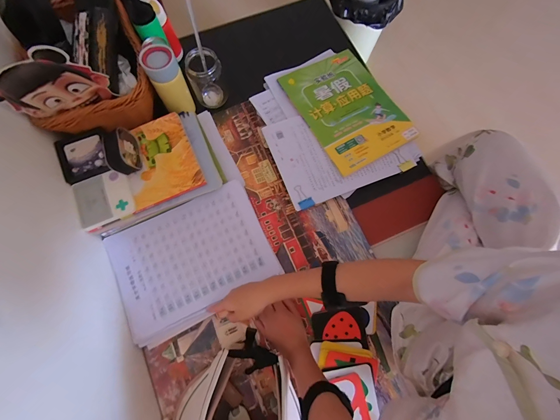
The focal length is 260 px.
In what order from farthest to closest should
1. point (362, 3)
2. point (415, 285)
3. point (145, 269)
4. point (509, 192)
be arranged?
1. point (362, 3)
2. point (145, 269)
3. point (509, 192)
4. point (415, 285)

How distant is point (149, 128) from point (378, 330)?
0.608 meters

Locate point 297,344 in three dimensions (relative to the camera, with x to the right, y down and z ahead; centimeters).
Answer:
(3.1, 24.0, 46.3)

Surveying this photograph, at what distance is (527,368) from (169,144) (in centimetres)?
57.7

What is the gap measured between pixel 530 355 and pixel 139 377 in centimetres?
57.2

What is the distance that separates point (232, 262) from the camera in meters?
0.519

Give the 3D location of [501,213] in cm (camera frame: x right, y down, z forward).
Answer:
(36.2, 0.5, 42.3)

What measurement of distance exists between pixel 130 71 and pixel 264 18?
1.364ft

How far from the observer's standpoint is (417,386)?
1.173 feet

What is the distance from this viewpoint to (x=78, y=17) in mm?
486

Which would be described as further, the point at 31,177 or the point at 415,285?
the point at 31,177

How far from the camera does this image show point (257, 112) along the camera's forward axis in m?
0.607

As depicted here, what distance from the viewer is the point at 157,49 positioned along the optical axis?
0.470 m

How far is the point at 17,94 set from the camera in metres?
0.388

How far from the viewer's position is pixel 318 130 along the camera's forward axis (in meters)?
0.583

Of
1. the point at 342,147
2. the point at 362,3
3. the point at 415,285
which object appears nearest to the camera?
the point at 415,285

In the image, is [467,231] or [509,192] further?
[467,231]

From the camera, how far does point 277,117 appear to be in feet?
1.954

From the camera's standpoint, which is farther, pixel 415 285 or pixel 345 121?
pixel 345 121

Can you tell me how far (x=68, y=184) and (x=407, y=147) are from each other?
699 mm

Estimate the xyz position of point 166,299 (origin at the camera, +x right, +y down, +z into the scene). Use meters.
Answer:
(-0.220, 0.173, 0.500)

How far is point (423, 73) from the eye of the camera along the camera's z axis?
40.81 inches

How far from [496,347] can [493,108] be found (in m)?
1.369
